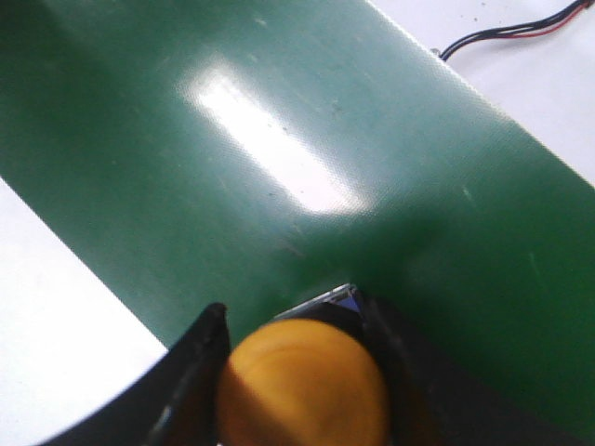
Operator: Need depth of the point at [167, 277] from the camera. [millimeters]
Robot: 180 millimeters
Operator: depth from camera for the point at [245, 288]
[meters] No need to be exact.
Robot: 0.17 meters
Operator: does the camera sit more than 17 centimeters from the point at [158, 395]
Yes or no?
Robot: no
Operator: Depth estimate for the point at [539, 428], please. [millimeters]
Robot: 63 millimeters
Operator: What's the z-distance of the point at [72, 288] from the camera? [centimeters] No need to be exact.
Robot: 26 centimeters
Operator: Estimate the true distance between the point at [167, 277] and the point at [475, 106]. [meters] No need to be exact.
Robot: 0.13 meters
